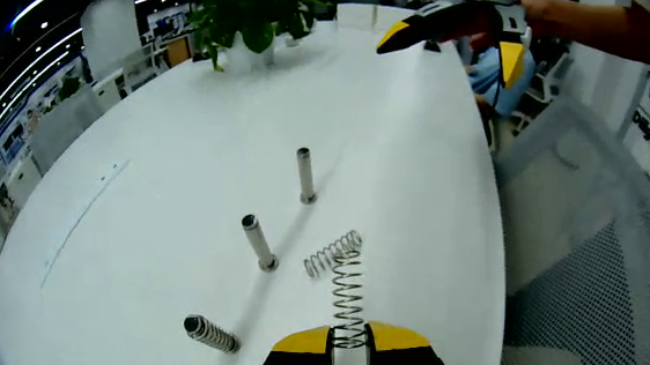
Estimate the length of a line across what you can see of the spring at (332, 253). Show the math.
Real size ≈ 5.7 cm
Edges: (307, 269), (361, 236)
Size in pixels = √((361 − 307)² + (269 − 236)²) = 63 px
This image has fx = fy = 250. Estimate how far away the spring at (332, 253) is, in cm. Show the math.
Depth = focal length × real size / size in pixels = 250 × 5.7 / 63 = 22.6 cm
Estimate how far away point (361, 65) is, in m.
0.570
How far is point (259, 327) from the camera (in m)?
0.168
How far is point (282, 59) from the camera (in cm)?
62.3
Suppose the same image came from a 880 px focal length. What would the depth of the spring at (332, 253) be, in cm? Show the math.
Depth = focal length × real size / size in pixels = 880 × 5.7 / 63 = 79.6 cm
